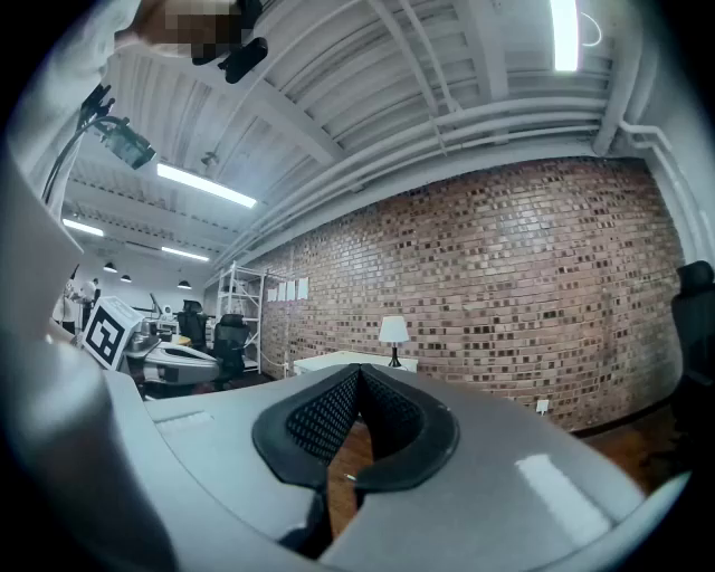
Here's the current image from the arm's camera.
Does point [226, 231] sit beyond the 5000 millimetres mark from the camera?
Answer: Nope
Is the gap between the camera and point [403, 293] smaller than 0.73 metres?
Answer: Nope
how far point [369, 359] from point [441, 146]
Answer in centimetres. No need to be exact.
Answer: Best guess: 199 centimetres.
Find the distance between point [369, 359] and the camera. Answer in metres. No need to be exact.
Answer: Estimated at 1.38 metres.
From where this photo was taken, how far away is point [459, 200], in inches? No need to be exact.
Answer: I'd say 51 inches.
